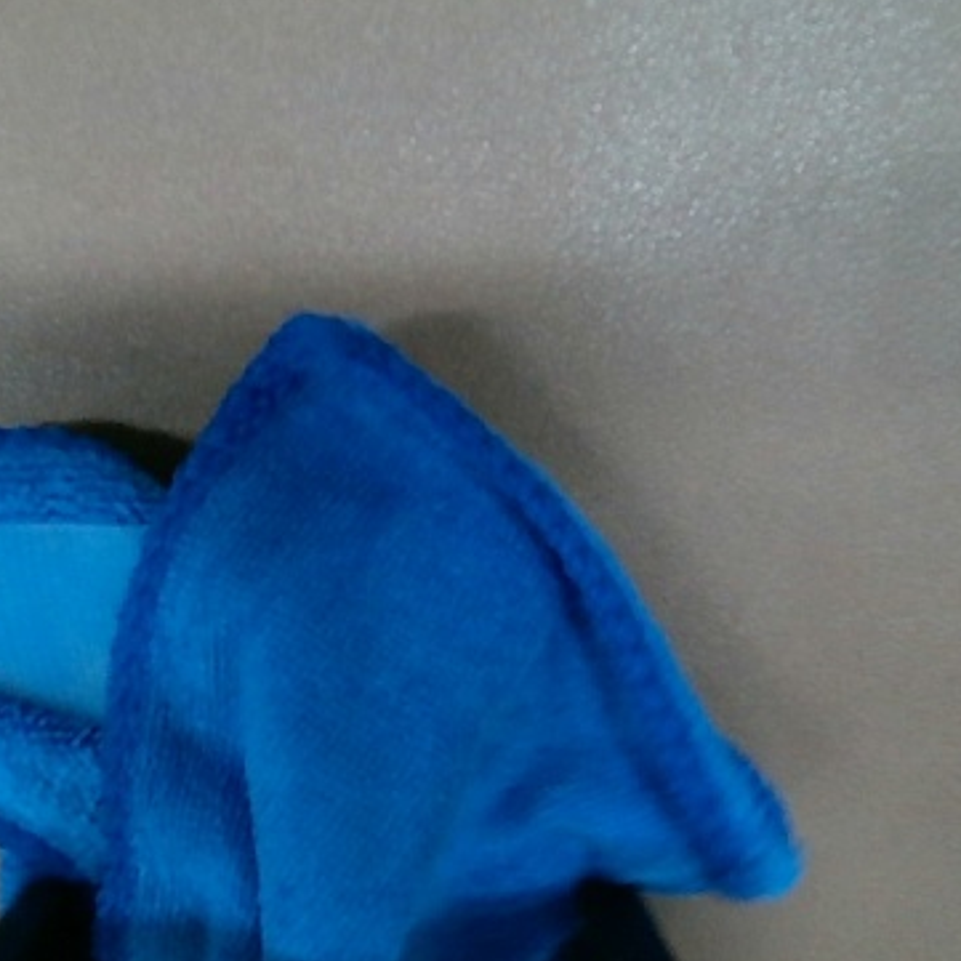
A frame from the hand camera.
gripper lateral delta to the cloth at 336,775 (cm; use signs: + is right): 0.4
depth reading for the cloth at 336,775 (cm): 11.3
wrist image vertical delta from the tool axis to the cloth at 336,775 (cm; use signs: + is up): 3.9
